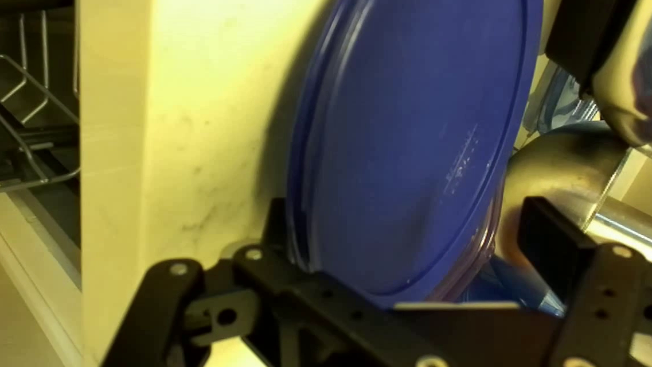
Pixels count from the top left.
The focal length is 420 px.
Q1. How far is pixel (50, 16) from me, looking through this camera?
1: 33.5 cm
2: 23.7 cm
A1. 1

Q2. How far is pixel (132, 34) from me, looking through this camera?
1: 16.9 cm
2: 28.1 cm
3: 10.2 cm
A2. 3

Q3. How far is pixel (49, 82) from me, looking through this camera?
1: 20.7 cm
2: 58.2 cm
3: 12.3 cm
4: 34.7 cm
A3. 4

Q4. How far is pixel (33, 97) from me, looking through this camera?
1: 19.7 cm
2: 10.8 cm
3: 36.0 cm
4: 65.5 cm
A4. 3

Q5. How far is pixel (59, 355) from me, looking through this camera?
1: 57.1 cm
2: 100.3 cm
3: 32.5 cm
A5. 3

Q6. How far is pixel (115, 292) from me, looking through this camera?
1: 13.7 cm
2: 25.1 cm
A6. 1

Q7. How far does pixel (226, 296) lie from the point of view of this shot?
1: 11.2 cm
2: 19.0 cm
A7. 1

